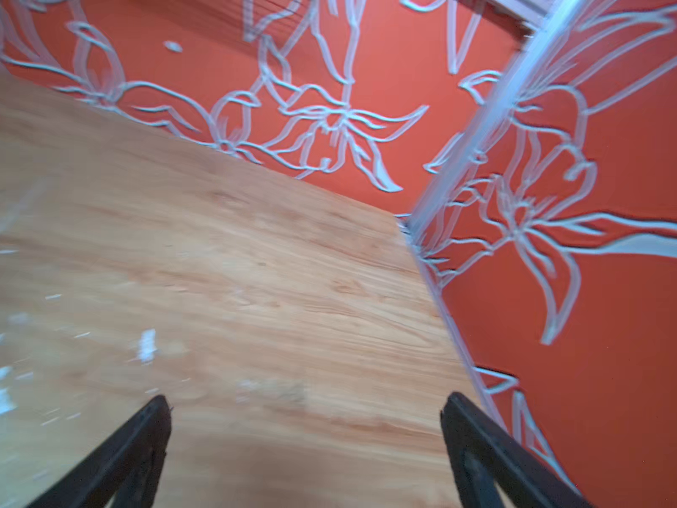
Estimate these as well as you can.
From the lens, the spot at column 121, row 101 is about 48.8 centimeters away.
Taking depth into account, the spot at column 292, row 221 and the spot at column 533, row 167 are 39.2 centimeters apart.
As far as I can tell, the spot at column 641, row 154 is 36.2 centimeters from the camera.
From the spot at column 121, row 101 to the spot at column 315, row 162 it is 38.7 centimeters.
Of the spot at column 533, row 167 and the spot at column 276, row 316, the more remote from the camera is the spot at column 533, row 167.
In this image, the depth of the spot at column 315, row 162 is roughly 60.7 centimeters.
